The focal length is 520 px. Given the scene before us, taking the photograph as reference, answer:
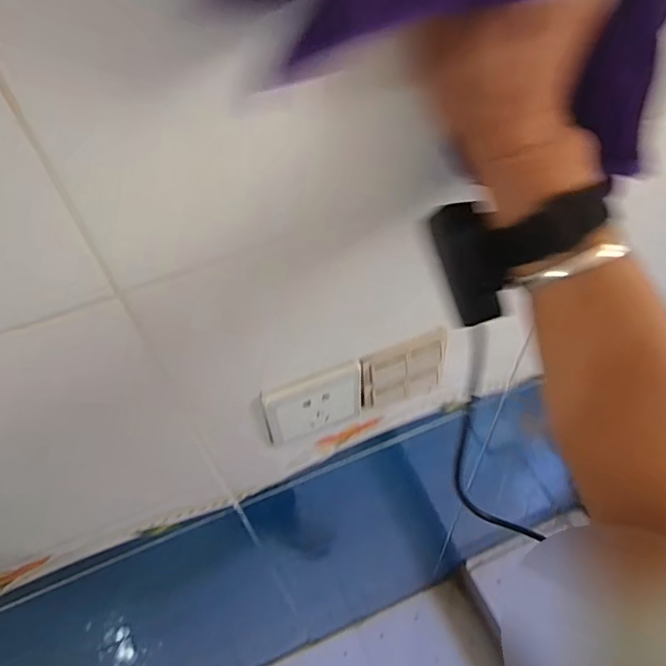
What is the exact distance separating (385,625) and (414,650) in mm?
89

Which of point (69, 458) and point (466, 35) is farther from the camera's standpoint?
point (69, 458)

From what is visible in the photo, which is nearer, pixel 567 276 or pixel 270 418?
pixel 567 276

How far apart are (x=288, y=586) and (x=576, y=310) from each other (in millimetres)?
1292

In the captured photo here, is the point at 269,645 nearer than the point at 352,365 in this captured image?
No

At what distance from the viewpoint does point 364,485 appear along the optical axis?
1.385 m

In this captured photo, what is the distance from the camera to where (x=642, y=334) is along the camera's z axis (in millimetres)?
253

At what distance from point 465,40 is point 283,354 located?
24.4 cm

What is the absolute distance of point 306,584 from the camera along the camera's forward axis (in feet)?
4.439

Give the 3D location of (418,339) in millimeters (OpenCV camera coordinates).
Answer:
(71, 5, 432)

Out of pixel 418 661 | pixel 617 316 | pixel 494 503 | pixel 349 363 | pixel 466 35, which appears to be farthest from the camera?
pixel 418 661

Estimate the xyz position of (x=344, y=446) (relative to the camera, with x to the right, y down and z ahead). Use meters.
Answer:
(0.012, 0.117, 0.535)

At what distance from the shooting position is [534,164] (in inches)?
9.61

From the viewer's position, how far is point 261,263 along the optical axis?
33.5cm

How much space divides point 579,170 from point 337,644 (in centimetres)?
136.6

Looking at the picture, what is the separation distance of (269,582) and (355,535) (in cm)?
25.4

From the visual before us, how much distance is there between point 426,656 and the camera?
128.2cm

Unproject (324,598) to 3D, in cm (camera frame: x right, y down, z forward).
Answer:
(-2.2, 68.8, 134.5)

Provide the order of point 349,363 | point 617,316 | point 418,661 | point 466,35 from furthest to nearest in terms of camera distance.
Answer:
point 418,661 > point 349,363 > point 617,316 > point 466,35

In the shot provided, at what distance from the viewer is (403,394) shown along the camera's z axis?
48.1cm

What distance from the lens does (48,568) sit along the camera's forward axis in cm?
46.7

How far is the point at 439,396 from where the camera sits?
1.804ft

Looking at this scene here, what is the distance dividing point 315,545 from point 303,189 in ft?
4.115
